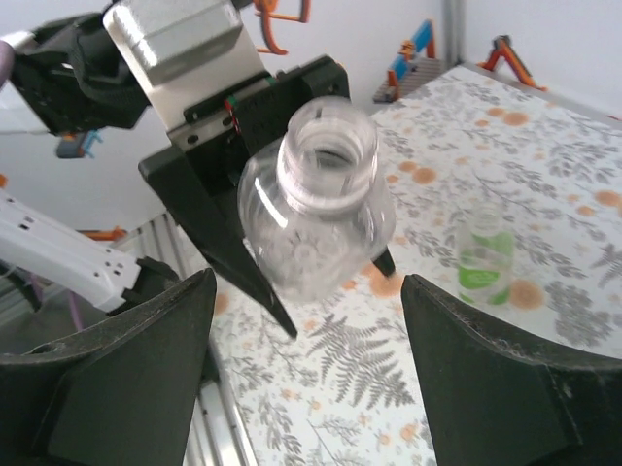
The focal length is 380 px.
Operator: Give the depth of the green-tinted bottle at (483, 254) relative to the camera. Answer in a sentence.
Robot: The estimated depth of the green-tinted bottle at (483, 254) from the camera is 0.396 meters.
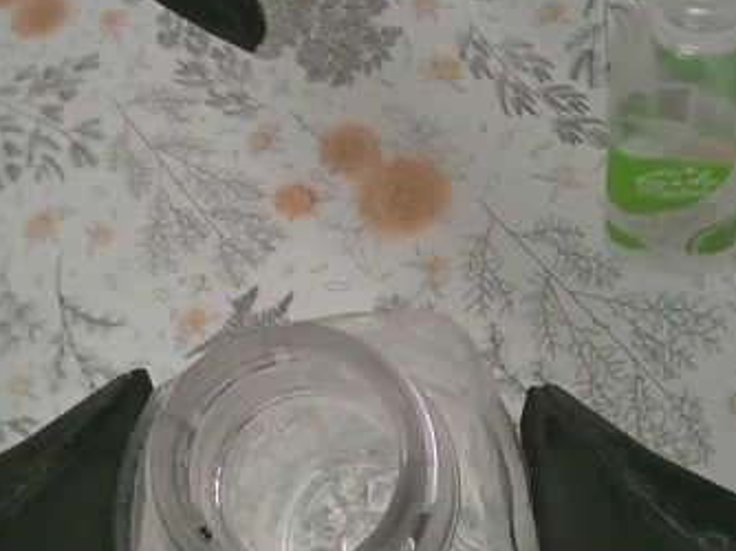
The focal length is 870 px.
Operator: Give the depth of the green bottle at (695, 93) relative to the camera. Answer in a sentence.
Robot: The estimated depth of the green bottle at (695, 93) from the camera is 0.283 meters.
